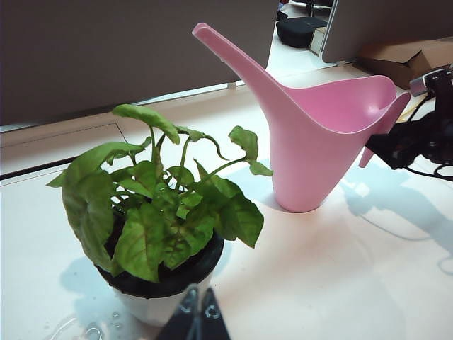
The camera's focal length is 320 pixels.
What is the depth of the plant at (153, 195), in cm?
26.5
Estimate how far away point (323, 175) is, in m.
0.455
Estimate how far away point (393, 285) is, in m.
0.463
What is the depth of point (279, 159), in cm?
46.1
